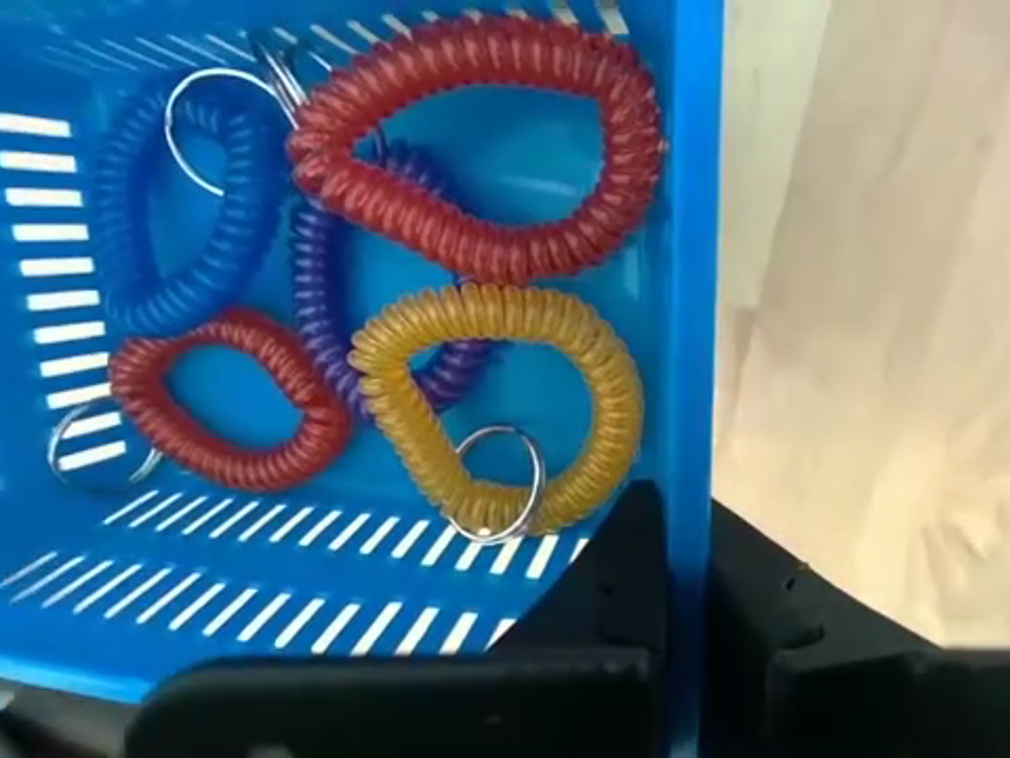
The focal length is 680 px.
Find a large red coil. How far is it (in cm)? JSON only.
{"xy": [495, 49], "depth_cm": 13.2}
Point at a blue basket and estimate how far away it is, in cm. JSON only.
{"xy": [93, 590], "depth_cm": 17.0}
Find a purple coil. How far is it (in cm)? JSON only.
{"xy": [449, 377], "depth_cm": 17.7}
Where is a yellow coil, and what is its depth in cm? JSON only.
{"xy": [476, 312], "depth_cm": 14.7}
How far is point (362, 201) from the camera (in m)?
0.145
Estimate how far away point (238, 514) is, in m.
0.200
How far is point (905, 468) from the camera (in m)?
0.194
